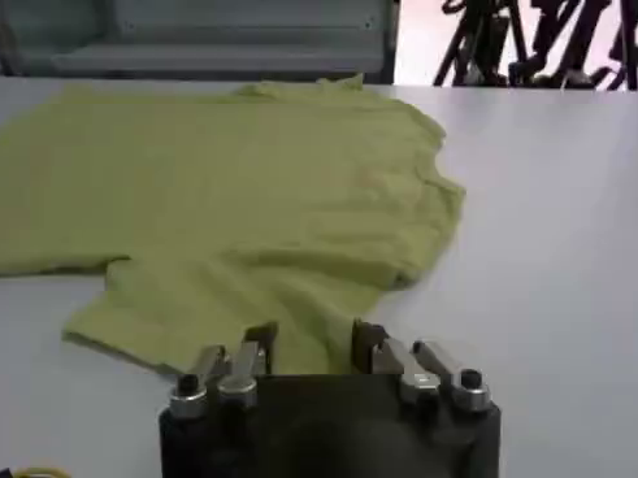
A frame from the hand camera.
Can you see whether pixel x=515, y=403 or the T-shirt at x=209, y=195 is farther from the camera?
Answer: The T-shirt at x=209, y=195
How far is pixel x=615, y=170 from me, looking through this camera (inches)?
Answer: 15.4 in
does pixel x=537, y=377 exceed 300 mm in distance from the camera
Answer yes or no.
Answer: No
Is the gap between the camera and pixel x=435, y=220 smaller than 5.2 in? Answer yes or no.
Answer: No
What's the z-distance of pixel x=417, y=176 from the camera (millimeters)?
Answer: 381 mm
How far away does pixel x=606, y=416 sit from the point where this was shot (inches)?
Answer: 7.4 in
